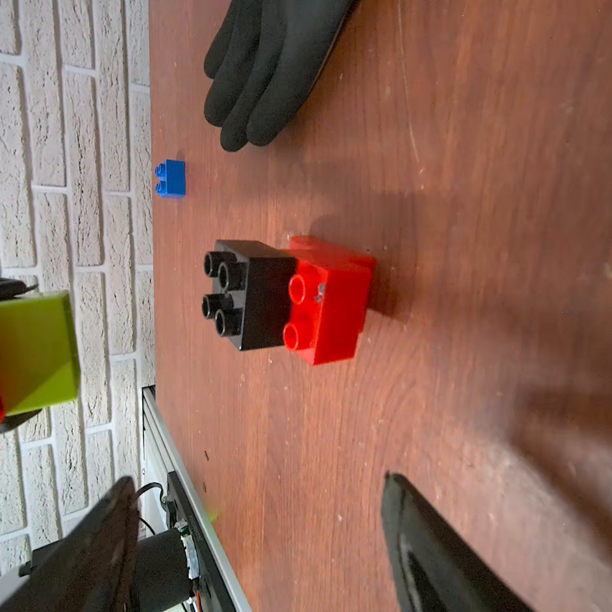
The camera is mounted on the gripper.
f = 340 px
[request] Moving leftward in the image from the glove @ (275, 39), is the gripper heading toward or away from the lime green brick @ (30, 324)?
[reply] toward
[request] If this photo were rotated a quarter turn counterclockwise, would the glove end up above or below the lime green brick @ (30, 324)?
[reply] above
